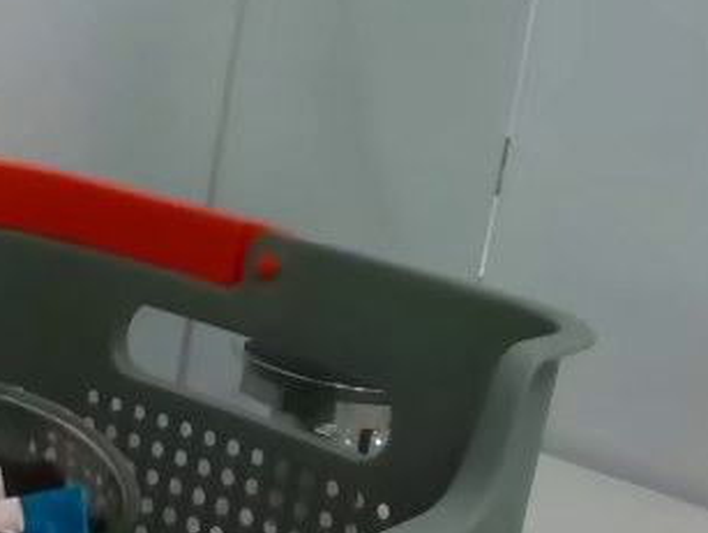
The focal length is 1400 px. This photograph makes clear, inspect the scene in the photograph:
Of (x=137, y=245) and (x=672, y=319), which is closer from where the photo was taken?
(x=137, y=245)

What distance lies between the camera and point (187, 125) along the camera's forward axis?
2.128 feet

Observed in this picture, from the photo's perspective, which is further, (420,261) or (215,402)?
(420,261)

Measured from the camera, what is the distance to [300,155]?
0.739 meters

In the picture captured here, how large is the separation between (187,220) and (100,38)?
0.453 ft

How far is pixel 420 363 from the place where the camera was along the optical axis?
42.8cm

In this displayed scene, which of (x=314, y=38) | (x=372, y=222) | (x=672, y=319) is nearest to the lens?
(x=314, y=38)

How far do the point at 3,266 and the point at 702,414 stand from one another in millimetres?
575

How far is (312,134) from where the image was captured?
74.6cm

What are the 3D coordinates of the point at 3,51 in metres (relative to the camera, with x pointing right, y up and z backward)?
(-0.136, 0.083, -0.535)

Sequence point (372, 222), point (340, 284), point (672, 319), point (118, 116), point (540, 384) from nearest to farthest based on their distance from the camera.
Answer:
point (540, 384)
point (340, 284)
point (118, 116)
point (372, 222)
point (672, 319)

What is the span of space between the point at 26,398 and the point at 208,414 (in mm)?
83

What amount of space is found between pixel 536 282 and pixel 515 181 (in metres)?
0.073

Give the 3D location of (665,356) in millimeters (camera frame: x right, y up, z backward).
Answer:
(204, -58, -957)

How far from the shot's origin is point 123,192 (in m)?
0.492

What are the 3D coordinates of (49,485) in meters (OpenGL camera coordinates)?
(-0.087, -0.063, -0.401)

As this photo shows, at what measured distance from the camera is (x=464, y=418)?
0.418 m

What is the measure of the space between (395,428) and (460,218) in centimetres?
54.0

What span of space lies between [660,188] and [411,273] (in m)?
0.554

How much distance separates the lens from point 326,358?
0.450m

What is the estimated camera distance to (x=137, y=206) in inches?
19.24

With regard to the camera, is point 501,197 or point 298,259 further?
point 501,197

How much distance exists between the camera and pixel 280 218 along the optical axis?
73.7cm
